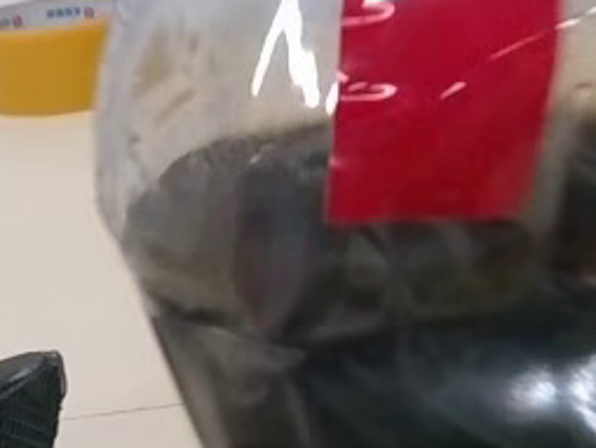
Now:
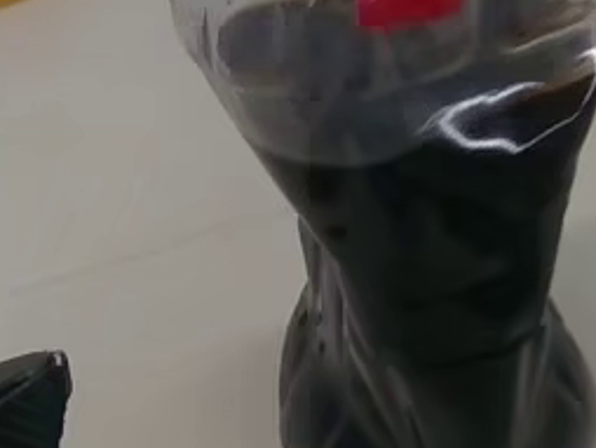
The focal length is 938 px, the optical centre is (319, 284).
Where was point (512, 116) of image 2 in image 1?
moved
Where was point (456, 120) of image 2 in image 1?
moved
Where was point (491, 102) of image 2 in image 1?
moved
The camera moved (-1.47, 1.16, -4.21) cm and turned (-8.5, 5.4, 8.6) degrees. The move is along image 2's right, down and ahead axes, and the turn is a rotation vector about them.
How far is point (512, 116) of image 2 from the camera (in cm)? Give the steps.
Same point in image 1: it moved, so can't triangulate
Depth ≈ 10.0 cm
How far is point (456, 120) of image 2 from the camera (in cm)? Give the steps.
Same point in image 1: it moved, so can't triangulate
Depth ≈ 9.9 cm
